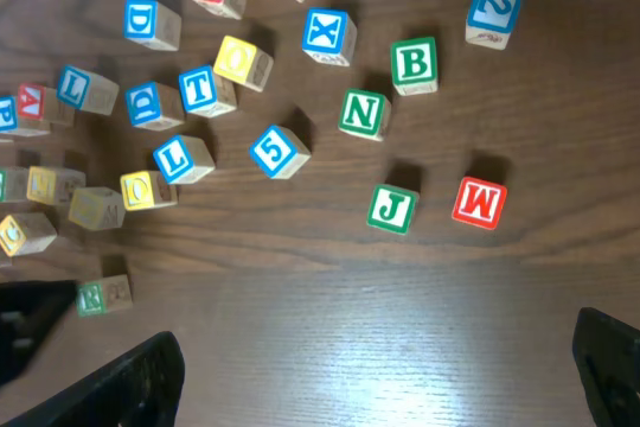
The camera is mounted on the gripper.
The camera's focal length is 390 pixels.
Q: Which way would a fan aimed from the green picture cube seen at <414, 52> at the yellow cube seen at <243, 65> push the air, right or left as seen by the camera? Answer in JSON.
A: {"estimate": "left"}
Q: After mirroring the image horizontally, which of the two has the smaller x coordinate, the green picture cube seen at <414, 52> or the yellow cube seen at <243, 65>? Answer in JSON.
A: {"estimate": "the green picture cube"}
